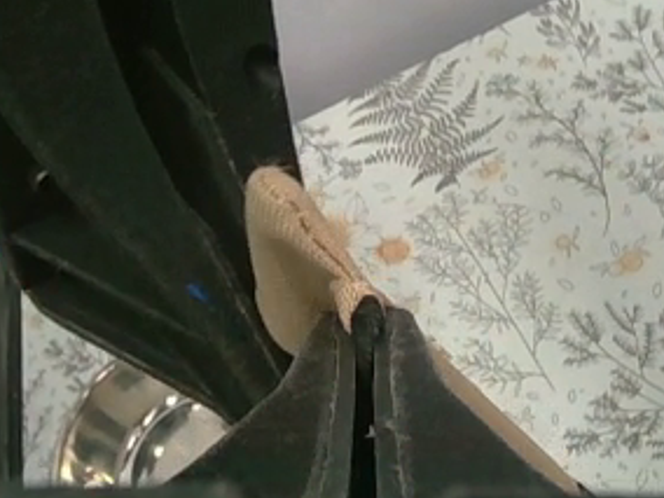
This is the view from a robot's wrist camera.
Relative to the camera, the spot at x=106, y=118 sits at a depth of 15 cm.
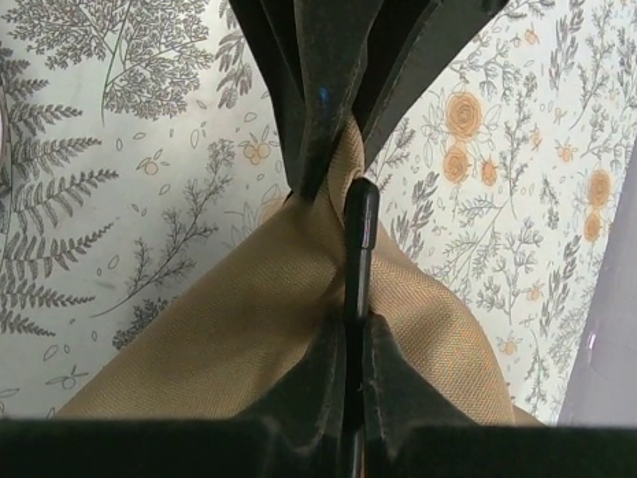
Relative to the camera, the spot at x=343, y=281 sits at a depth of 15 cm.
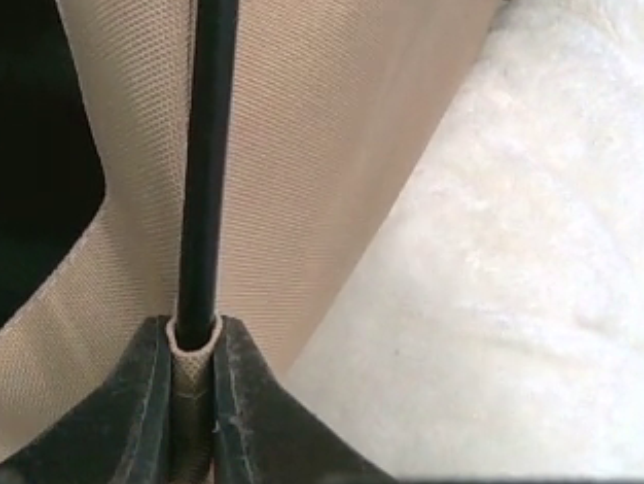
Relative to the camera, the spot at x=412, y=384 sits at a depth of 32 cm.
